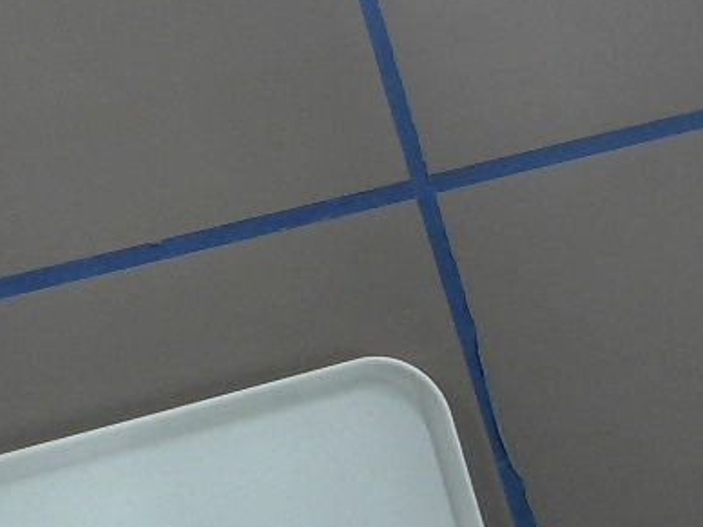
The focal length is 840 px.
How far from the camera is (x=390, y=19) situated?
43.5 cm

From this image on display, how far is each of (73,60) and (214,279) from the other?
135mm

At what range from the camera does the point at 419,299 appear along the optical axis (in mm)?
407

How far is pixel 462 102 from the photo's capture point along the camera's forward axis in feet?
1.404

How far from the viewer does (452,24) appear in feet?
1.431

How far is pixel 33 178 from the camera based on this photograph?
0.411m

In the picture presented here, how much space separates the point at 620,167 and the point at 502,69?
3.08 inches

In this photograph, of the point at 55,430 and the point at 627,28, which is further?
the point at 627,28

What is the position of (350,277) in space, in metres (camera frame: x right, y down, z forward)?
(0.000, 0.007, 0.408)

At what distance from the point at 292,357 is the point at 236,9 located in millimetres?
182

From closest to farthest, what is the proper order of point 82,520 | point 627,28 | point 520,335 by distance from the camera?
1. point 82,520
2. point 520,335
3. point 627,28

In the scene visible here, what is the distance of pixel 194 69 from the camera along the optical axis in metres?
0.425

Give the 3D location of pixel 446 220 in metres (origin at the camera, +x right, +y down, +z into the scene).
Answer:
(0.047, -0.022, 0.415)

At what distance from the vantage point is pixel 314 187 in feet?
1.365

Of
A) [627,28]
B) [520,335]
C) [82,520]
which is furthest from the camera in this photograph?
[627,28]

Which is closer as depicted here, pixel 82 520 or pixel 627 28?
pixel 82 520

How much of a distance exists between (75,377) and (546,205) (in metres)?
0.240

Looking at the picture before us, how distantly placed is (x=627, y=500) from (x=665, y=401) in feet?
0.164

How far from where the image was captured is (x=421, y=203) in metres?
0.418

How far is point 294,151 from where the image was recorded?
0.419m

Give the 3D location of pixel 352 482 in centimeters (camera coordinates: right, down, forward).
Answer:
(0.0, 9.9, 39.0)

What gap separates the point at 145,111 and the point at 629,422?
279 mm

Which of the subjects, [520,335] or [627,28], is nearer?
[520,335]
